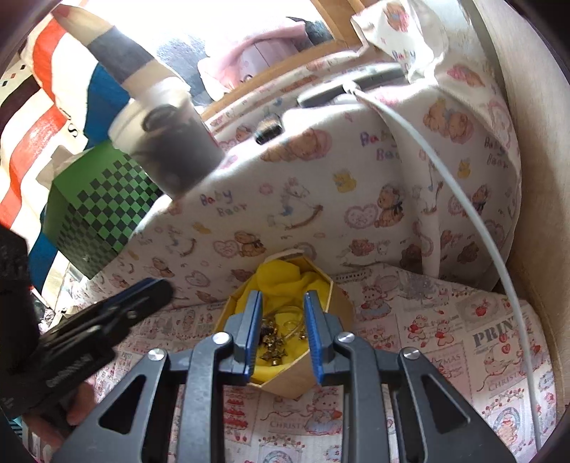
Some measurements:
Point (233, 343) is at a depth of 76 mm.
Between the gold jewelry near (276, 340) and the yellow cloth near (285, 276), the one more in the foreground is the gold jewelry.
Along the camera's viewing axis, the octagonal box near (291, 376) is 122 mm out.
